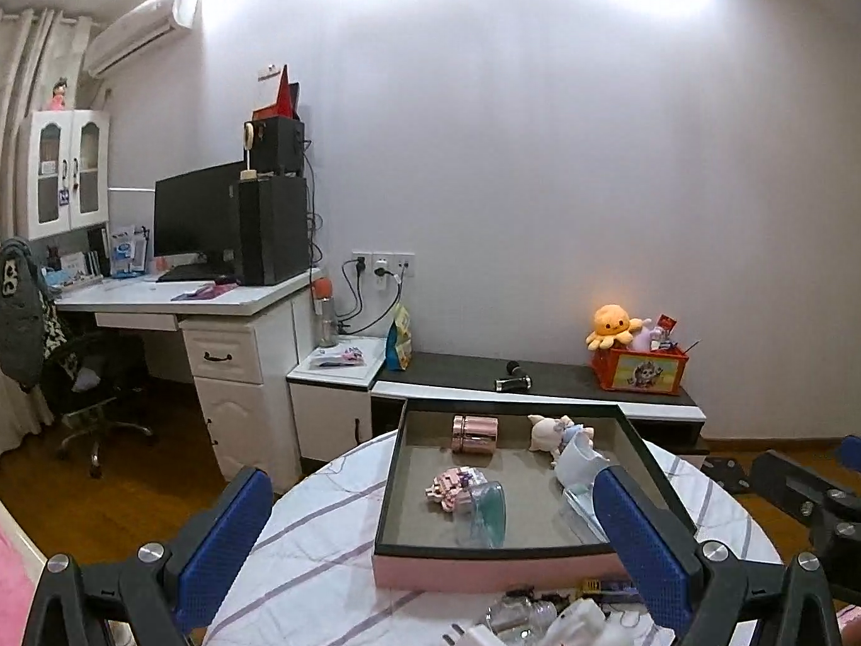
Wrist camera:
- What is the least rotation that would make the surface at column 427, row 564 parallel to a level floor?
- 85 deg
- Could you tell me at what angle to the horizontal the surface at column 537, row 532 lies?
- 1 deg
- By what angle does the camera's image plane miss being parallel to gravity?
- 19 deg
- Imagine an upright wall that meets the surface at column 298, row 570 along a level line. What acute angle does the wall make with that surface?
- 90 deg
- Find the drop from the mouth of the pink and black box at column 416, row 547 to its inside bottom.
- 5 cm
